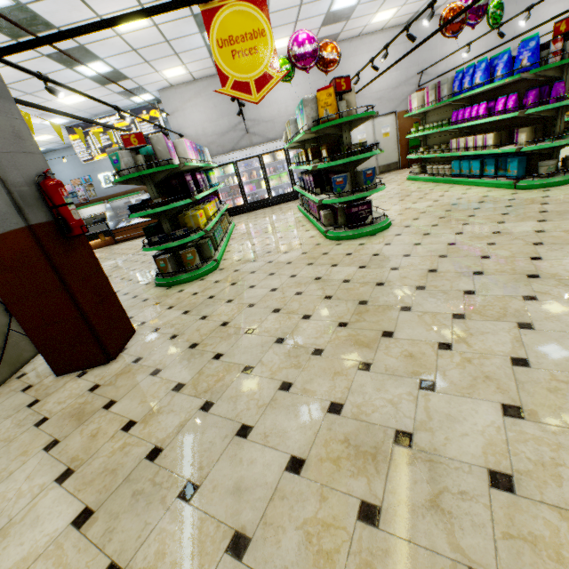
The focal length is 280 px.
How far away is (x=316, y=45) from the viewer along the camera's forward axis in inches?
239

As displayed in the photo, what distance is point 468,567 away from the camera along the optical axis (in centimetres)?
108

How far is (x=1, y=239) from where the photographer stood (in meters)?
2.57

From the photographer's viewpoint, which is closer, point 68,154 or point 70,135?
point 70,135

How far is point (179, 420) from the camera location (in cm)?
213

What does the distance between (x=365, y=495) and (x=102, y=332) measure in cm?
298

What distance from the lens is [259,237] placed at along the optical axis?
23.0 feet

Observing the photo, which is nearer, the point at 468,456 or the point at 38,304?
the point at 468,456

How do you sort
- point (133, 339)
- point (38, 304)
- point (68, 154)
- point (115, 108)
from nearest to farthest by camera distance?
point (38, 304) < point (133, 339) < point (115, 108) < point (68, 154)

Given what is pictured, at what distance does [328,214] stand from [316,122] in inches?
64.2

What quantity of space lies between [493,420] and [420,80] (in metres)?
13.5

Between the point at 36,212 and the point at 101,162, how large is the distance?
663 inches

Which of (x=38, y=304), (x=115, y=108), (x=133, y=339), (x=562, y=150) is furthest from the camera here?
(x=562, y=150)

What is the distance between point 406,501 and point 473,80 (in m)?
7.76

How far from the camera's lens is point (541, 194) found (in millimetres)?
4875

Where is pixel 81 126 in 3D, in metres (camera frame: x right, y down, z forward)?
(-8.46, -6.57, 11.85)

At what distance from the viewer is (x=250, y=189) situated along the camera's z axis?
11.5 meters

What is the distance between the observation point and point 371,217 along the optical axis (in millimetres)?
5129

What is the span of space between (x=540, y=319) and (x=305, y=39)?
6.78m

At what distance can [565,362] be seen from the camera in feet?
5.87

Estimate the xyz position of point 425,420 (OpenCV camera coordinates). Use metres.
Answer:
(0.82, 0.80, 1.66)

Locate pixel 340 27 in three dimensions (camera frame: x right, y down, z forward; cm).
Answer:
(184, -840, 928)

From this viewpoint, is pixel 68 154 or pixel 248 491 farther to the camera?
pixel 68 154
